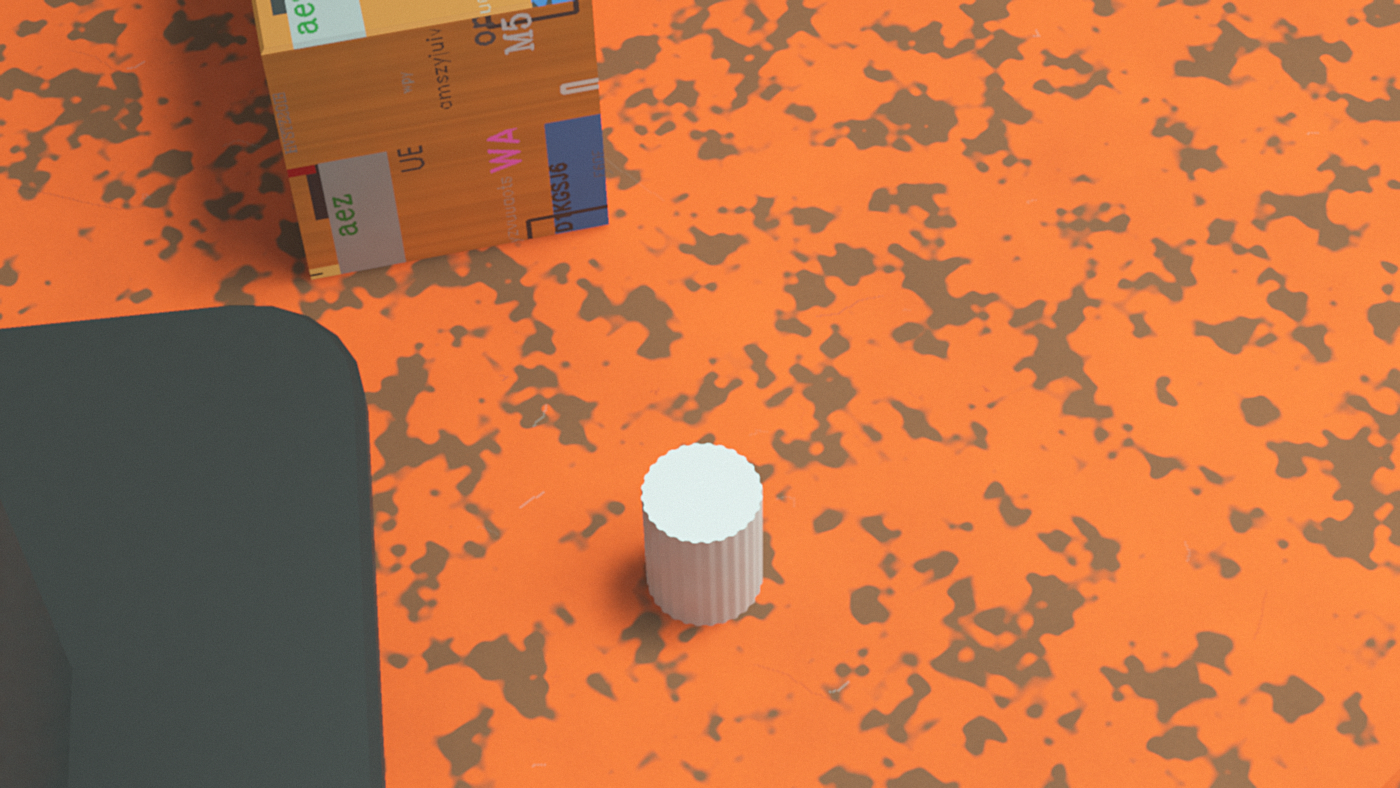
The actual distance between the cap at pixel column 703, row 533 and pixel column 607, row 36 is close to 0.155 m.
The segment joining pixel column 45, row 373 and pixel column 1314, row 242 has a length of 0.257 m.
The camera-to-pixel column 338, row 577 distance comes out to 0.474 m.
